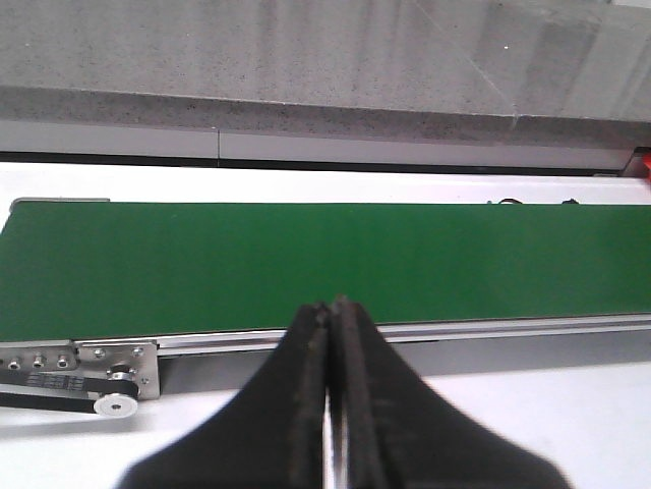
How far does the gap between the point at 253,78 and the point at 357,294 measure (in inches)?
13.75

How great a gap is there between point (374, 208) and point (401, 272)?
0.284 ft

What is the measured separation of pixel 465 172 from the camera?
0.70m

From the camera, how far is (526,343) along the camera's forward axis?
47.3 centimetres

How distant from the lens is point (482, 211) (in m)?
0.51

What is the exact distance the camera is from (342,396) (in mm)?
94

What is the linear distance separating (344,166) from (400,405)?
60.3 cm

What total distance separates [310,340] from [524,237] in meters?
0.43

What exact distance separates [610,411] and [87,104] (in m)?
0.60

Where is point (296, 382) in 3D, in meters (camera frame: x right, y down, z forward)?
(-0.005, 0.026, 0.081)

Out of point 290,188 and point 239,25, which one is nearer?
point 290,188

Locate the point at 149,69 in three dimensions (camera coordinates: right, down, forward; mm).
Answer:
(-214, -183, 605)

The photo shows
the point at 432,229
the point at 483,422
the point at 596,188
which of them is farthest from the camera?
the point at 596,188

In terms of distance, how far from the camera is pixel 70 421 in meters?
0.36

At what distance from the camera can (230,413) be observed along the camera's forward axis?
72mm

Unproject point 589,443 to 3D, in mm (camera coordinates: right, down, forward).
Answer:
(209, 176, 399)

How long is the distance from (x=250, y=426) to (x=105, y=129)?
59.0cm

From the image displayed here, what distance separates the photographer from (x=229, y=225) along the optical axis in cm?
44.3

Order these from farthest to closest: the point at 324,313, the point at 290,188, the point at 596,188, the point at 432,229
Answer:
the point at 596,188, the point at 290,188, the point at 432,229, the point at 324,313

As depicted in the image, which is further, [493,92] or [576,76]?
[576,76]

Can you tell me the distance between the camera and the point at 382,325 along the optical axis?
1.254 feet

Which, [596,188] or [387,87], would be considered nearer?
[387,87]

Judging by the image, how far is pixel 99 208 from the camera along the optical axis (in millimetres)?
438
